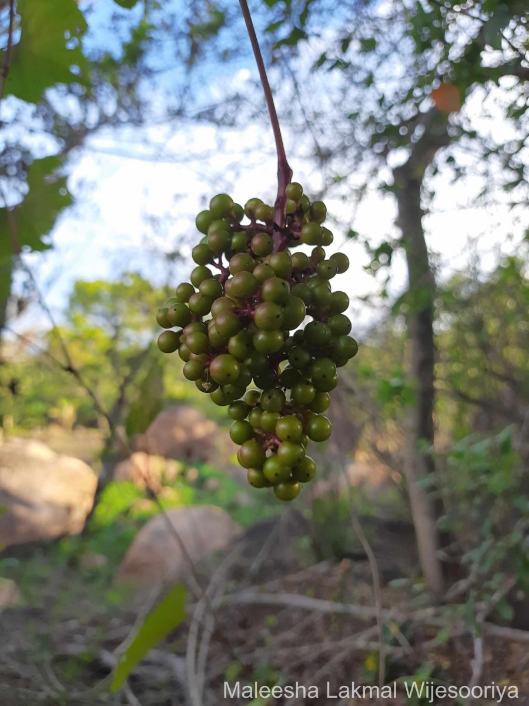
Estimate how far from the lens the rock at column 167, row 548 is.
301 centimeters
